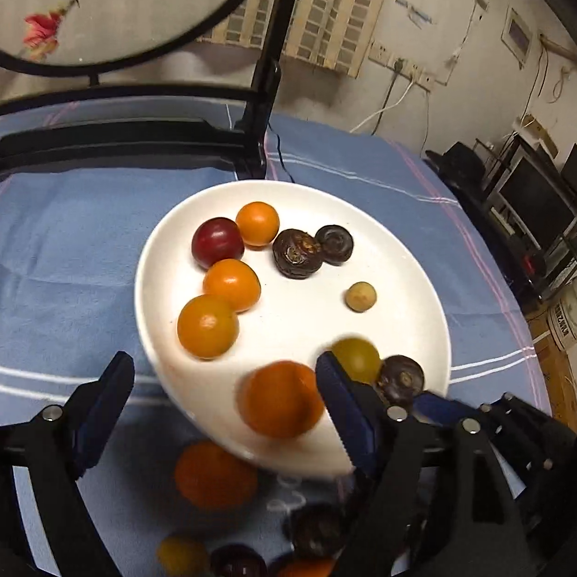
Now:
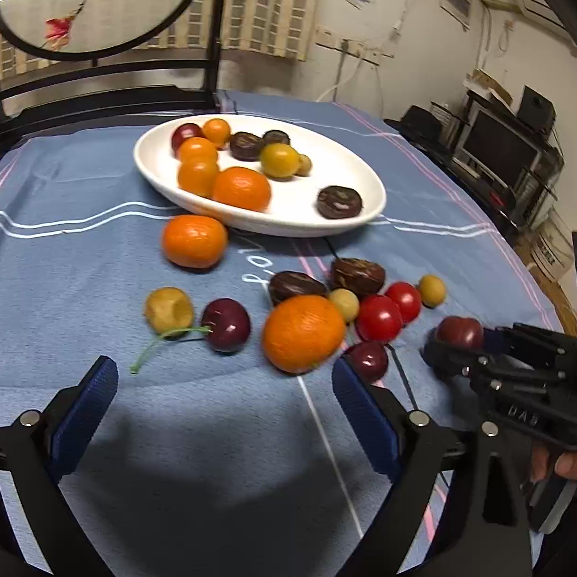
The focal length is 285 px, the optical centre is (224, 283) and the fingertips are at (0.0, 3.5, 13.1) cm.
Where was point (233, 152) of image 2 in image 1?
[278, 264]
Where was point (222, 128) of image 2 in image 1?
[267, 222]
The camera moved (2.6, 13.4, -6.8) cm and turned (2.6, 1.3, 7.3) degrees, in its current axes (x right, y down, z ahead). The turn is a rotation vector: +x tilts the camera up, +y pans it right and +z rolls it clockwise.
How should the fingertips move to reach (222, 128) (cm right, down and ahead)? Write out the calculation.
Match in image 1: (267, 222)
Lens distortion: too large to triangulate
Depth by eye ≈ 29.1 cm
Right of the camera ≈ -0.1 cm
Down from the camera ≈ -17.6 cm
Offset = (right, down, depth) − fingertips = (-0.1, -17.6, 29.1) − (0.0, 3.5, 13.1) = (-0.1, -21.1, 16.0) cm
Between the fingers? no
